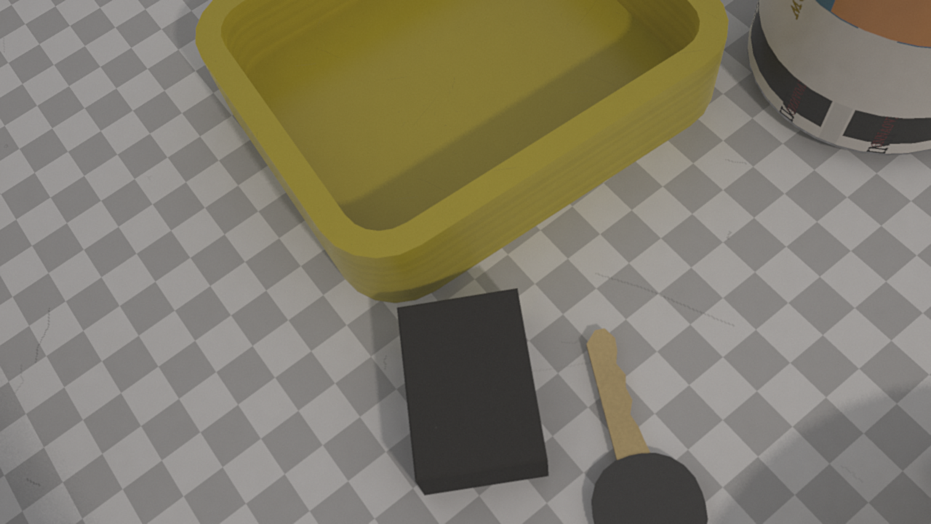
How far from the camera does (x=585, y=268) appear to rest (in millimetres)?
224

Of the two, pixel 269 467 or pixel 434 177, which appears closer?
pixel 269 467

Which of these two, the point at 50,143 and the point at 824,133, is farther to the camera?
the point at 50,143

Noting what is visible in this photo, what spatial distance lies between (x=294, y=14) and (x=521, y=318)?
118 mm

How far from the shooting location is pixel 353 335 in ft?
0.73

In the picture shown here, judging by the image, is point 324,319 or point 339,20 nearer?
point 324,319

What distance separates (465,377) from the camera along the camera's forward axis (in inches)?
7.78

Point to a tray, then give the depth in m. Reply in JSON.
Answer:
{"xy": [453, 114], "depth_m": 0.246}

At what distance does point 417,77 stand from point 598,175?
2.43 inches

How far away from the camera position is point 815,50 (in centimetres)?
20.7

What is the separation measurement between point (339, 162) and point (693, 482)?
12.4cm

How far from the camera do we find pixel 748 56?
24.3cm

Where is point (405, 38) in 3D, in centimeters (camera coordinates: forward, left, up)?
(25.9, 1.8, 6.6)

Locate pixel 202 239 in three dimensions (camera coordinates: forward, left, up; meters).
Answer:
(0.239, 0.072, 0.006)

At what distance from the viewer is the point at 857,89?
0.682ft

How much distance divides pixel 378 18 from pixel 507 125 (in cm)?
5.6

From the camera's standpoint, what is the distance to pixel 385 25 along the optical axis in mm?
263

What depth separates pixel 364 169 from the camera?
0.789 ft
